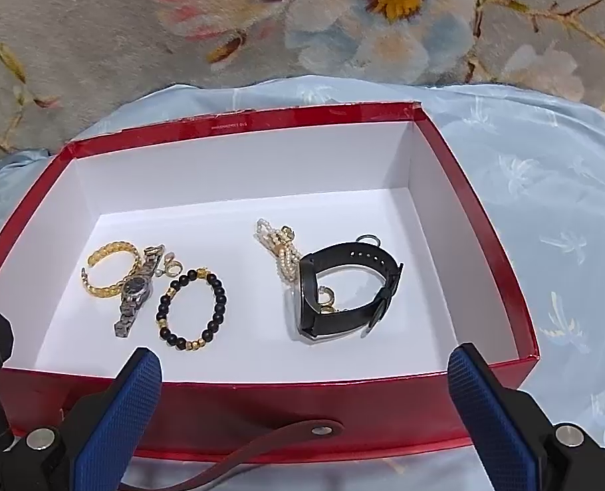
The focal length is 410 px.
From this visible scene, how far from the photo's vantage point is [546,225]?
33.6 centimetres

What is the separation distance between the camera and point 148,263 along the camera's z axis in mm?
331

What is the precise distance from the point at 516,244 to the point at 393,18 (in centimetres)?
27.0

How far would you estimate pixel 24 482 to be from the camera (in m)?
0.05

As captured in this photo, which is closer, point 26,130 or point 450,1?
point 450,1

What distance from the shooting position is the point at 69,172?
1.114 feet

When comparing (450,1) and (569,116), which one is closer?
(450,1)

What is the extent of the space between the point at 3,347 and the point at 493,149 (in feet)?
1.41

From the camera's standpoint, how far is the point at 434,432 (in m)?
0.20

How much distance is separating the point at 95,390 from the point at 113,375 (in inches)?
4.32

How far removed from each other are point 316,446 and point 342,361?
68mm

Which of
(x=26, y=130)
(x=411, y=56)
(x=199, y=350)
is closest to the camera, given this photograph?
(x=199, y=350)

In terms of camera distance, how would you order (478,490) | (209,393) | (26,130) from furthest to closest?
(26,130), (478,490), (209,393)

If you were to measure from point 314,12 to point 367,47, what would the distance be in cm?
7.4

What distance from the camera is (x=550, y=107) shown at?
42.1cm

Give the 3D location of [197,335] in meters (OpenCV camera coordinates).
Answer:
(-0.074, 0.064, 0.282)

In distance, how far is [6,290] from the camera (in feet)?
0.80

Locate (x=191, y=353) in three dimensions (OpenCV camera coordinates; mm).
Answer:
(-77, 74, 272)

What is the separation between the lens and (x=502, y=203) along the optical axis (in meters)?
0.36

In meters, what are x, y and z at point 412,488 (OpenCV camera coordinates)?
(0.060, 0.134, 0.194)

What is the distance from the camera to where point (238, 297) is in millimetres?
305

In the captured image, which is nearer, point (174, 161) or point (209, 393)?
point (209, 393)

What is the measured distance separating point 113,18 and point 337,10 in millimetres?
251
